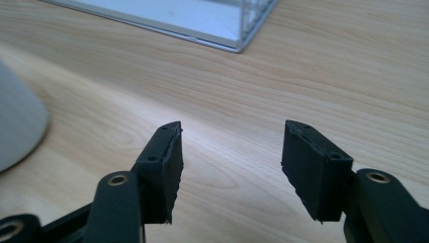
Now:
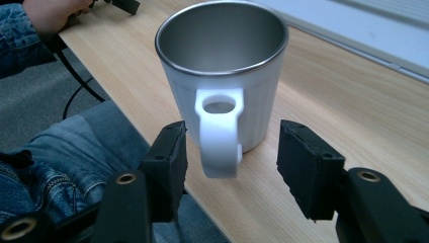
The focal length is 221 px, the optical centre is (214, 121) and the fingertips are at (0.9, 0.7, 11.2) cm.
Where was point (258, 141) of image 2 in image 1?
[31, 147]
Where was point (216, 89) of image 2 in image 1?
out of view
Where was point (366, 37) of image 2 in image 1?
[166, 16]
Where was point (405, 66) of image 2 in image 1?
[199, 36]
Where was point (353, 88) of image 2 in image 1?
[154, 67]
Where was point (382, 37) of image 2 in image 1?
[181, 14]
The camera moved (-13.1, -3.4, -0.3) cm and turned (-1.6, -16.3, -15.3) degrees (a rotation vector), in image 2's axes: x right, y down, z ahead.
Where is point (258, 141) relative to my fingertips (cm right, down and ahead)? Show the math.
In image 1: (31, 147)
Lens distortion: small
With the camera's turn undone = (31, 147) rotated by (1.6, 16.3, 15.3) degrees = (119, 103)
Parallax in x = 119 - 258 = -139 px
Pixels from centre = 119 - 214 = -95 px
Depth = (focal length · move right - pixels from centre · move ahead) / parallax = (221 · (-13.1) - (-95) · (-0.3)) / (-139) = (-2895.1 - 28.5) / (-139) = -2923.6 / (-139) = 21.0 cm
Right of the camera = (x - centre x) · depth / focal length = (258 - 214) · 21.0 / 221 = 4.2 cm
Down from the camera = (y - centre y) · depth / focal length = (141 - 121) · 21.0 / 221 = 1.9 cm
From the fingertips = (right, down, depth) - fingertips = (4.2, 1.9, 21.0) - (0.9, 0.7, 11.2) = (3.3, 1.2, 9.8) cm
Is that point where the fingertips would close? no
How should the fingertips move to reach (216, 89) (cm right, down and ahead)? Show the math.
In image 1: out of view, so can't triangulate
Depth by eye ≈ 14.6 cm
Right of the camera = (x - centre x) · depth / focal length = (216 - 214) · 14.6 / 221 = 0.1 cm
Down from the camera = (y - centre y) · depth / focal length = (89 - 121) · 14.6 / 221 = -2.1 cm
From the fingertips = (right, down, depth) - fingertips = (0.1, -2.1, 14.6) - (0.9, 0.7, 11.2) = (-0.8, -2.8, 3.4) cm
Is that point where the fingertips would close? no
